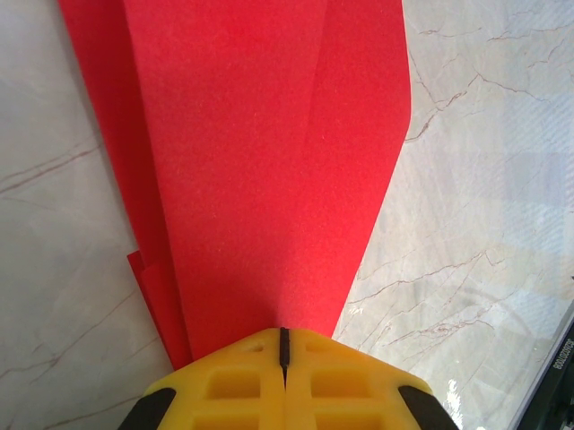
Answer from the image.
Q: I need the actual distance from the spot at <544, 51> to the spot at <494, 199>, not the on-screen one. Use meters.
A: 0.092 meters
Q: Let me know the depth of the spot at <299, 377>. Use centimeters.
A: 6.6 centimeters
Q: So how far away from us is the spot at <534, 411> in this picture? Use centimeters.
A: 28.0 centimeters
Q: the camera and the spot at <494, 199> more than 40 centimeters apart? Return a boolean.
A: false
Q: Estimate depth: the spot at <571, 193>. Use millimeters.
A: 274 millimeters
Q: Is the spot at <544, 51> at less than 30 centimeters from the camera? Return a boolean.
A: true
